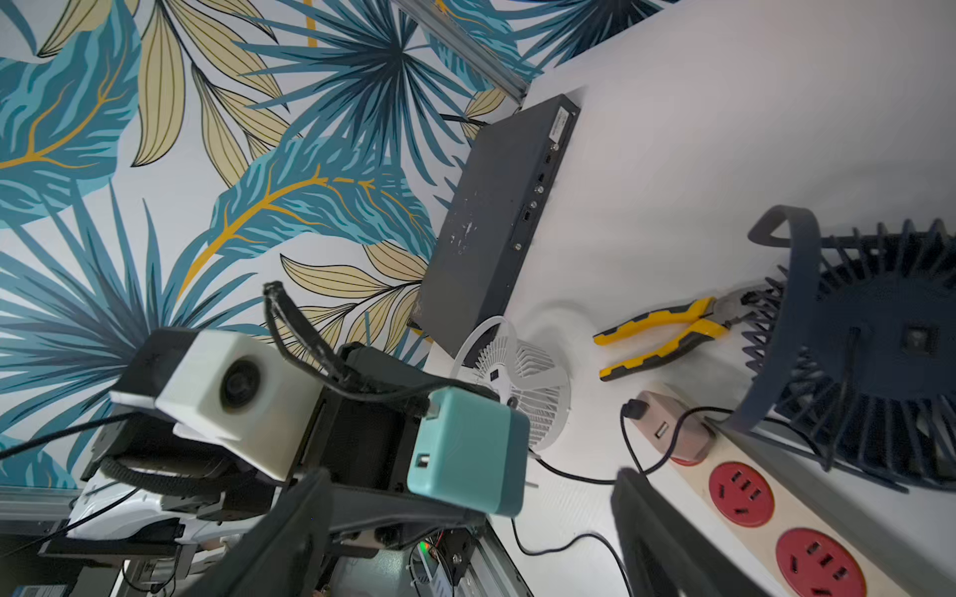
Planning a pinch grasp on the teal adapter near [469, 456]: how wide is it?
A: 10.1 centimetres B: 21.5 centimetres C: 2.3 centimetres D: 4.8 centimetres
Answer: D
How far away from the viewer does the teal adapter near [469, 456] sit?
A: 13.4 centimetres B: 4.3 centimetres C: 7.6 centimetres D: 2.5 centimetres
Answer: A
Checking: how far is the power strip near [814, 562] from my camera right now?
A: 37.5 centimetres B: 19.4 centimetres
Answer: B
